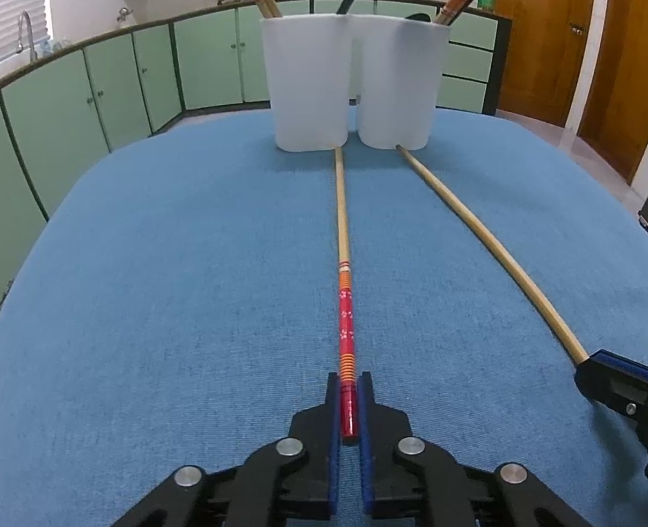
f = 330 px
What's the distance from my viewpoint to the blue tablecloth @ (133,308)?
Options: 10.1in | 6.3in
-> 6.3in
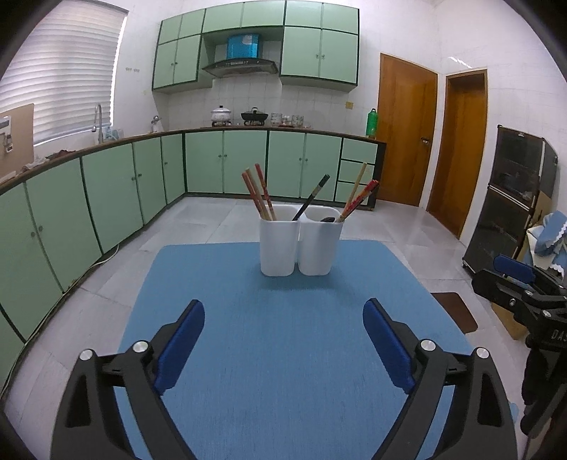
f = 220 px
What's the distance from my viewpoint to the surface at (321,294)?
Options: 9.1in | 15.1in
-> 15.1in
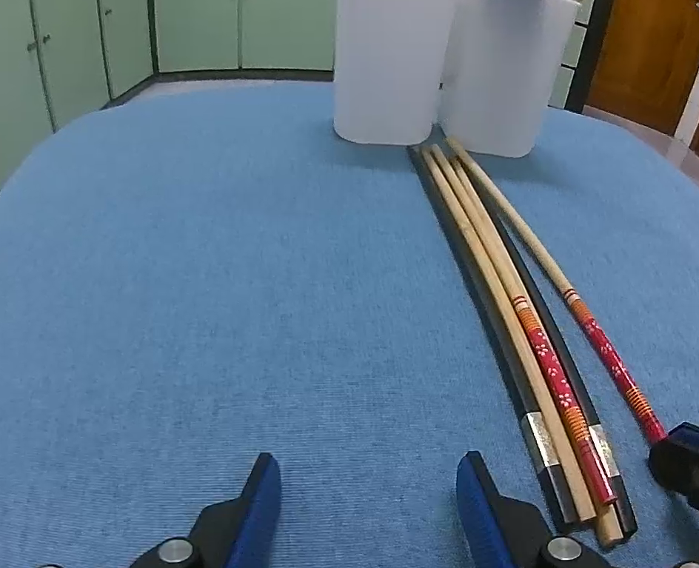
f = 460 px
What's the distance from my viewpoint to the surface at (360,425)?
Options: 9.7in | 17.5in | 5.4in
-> 5.4in
